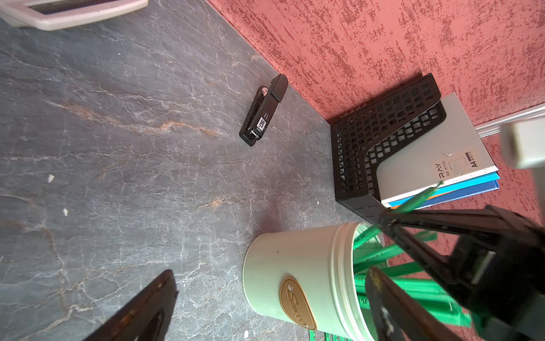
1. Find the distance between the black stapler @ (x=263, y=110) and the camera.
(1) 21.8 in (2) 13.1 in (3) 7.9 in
2
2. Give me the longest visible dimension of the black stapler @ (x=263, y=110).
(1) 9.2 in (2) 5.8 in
2
